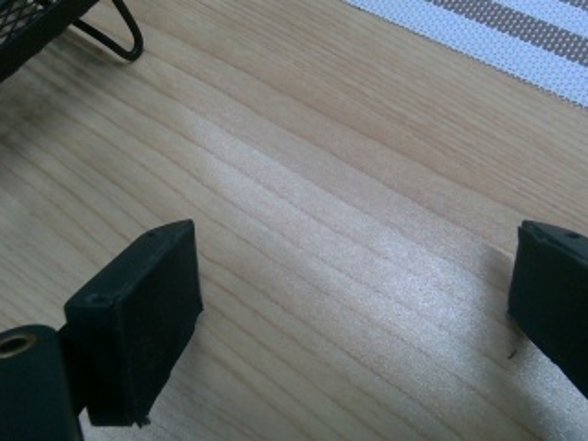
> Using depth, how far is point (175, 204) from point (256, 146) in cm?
3.0 centimetres
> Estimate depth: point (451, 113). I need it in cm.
11.9 centimetres
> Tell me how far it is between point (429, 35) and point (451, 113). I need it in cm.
3.1 centimetres
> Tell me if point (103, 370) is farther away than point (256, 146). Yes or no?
No
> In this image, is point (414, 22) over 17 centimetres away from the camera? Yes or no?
No
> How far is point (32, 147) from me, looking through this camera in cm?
13.4 centimetres
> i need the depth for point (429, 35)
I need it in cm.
13.0 centimetres
